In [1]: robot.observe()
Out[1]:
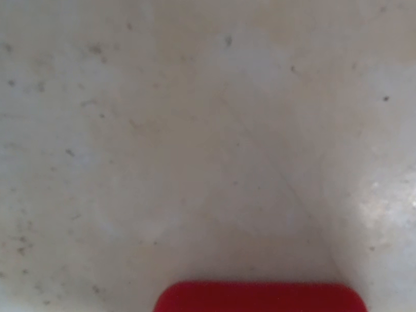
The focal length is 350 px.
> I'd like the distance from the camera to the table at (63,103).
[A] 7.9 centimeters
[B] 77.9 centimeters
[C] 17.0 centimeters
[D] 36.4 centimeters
A
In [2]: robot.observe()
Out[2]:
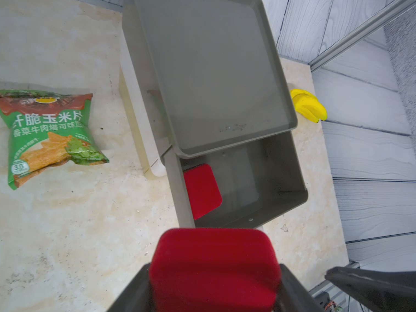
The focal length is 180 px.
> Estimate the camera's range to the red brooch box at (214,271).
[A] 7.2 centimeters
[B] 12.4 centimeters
A
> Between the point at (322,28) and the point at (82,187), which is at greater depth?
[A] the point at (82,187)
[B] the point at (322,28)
B
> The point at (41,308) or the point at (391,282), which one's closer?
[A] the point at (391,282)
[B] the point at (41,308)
A
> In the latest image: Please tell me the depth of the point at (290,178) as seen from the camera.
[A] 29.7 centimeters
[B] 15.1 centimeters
A
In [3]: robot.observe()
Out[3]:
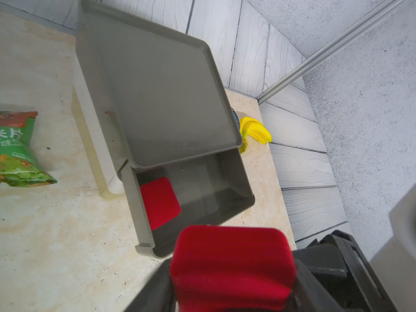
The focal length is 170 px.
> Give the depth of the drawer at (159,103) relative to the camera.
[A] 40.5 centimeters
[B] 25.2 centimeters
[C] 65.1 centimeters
B
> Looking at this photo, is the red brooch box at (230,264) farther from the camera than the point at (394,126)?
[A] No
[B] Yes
A
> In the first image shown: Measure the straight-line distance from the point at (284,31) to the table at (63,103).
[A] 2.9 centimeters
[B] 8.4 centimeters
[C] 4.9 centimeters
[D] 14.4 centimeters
C
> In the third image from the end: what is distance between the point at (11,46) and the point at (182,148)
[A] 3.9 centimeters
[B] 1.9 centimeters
A
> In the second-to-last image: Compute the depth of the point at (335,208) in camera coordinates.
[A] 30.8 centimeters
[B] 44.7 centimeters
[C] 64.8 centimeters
C
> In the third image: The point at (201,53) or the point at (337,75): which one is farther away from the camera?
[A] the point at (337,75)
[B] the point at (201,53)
A
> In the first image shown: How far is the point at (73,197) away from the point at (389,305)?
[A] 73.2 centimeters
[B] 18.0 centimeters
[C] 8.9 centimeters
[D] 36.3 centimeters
C
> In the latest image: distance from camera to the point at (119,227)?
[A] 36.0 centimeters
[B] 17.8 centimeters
A
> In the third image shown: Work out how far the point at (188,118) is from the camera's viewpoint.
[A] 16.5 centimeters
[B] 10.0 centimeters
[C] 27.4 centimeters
C
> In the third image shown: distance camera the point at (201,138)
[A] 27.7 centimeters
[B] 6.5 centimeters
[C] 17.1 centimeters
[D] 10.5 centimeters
A
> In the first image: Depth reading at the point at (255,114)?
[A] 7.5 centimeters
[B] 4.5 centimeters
A
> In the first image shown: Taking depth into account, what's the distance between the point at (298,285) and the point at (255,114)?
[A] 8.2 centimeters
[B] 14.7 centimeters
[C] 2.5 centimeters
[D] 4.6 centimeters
D
